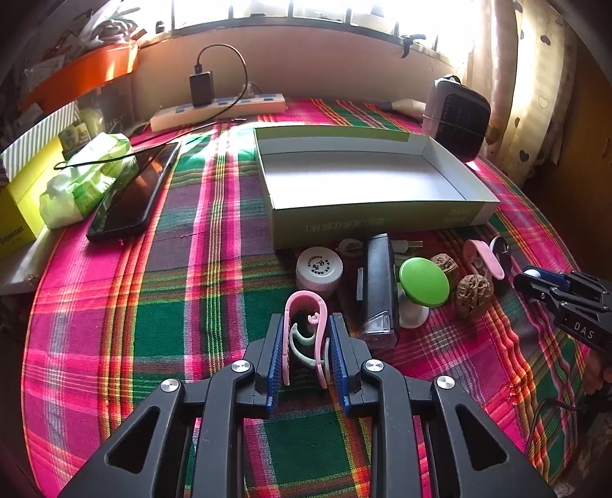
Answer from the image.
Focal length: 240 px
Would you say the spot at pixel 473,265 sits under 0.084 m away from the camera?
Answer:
no
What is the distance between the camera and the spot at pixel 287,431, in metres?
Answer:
0.095 m
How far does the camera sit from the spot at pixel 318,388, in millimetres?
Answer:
111 mm
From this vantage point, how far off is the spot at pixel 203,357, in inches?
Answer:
4.5 in
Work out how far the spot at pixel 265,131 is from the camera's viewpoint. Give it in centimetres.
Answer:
22.7 cm
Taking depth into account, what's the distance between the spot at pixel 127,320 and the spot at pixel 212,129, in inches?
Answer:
12.3 in
